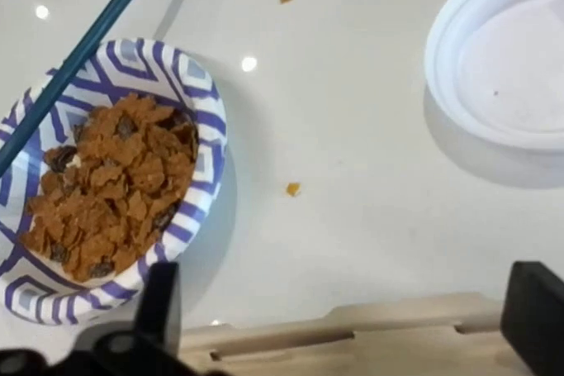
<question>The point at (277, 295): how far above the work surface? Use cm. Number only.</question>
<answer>0.0</answer>
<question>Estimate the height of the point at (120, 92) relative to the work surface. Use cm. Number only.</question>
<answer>1.5</answer>
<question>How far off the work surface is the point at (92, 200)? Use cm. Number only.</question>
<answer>1.6</answer>
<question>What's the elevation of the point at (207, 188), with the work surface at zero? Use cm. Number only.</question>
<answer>3.5</answer>
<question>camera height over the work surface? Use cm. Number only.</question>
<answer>23.5</answer>
